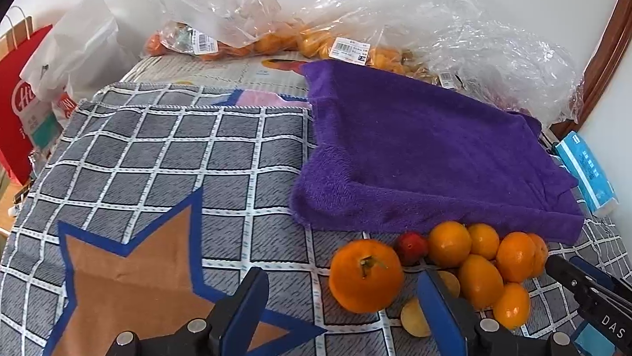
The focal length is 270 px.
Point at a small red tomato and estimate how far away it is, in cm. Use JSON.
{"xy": [410, 245], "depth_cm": 17.1}
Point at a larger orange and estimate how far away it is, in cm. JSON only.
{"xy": [366, 276], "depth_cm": 13.3}
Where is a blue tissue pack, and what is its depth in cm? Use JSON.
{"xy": [572, 150], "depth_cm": 35.6}
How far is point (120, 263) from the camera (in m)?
0.120
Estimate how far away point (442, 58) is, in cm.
34.4
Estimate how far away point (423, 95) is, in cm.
31.8
